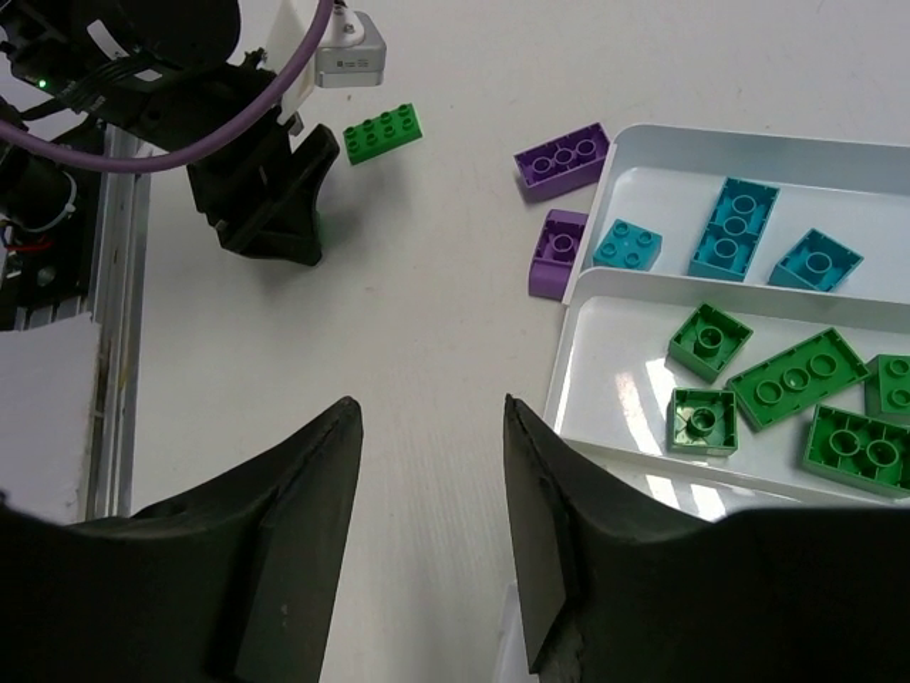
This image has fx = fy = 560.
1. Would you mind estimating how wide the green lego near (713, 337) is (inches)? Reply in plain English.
Something like 1.3 inches.
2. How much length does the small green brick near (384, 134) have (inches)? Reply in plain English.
Approximately 2.5 inches.
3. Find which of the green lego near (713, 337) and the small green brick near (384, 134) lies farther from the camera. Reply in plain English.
That's the small green brick.
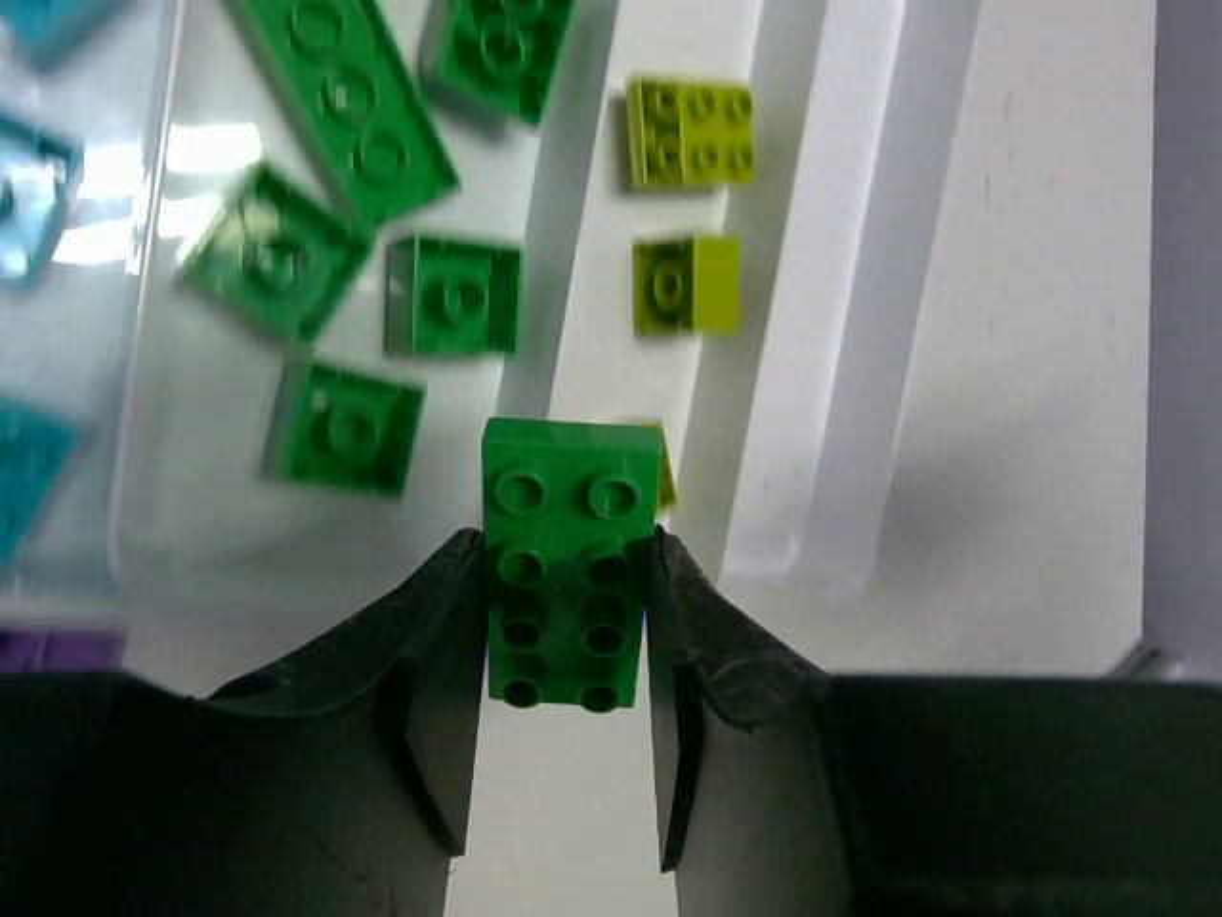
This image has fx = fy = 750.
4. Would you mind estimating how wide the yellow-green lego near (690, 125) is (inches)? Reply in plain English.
Something like 1.2 inches.
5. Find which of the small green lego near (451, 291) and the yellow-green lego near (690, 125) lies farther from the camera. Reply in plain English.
That's the yellow-green lego.
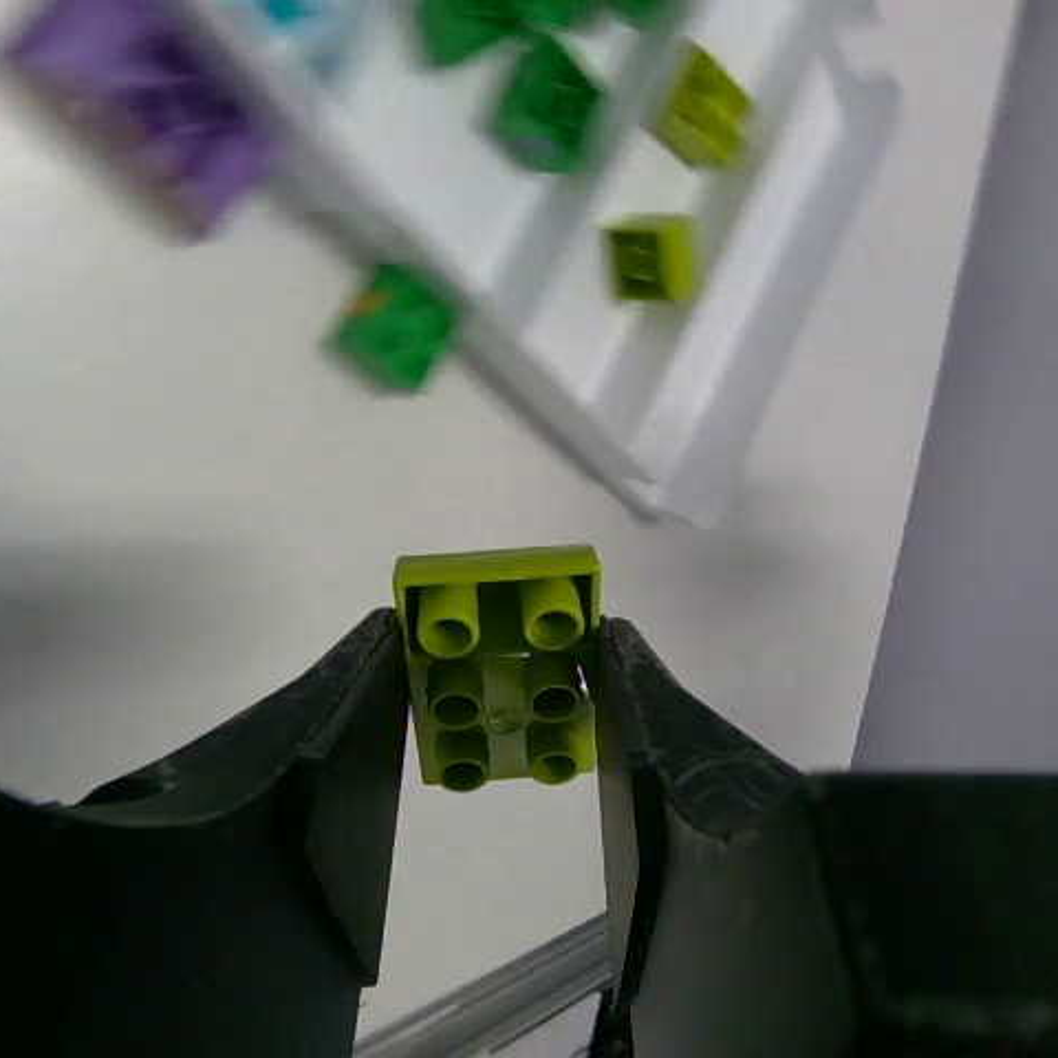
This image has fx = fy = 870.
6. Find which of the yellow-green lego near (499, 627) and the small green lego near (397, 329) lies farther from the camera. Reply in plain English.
That's the small green lego.
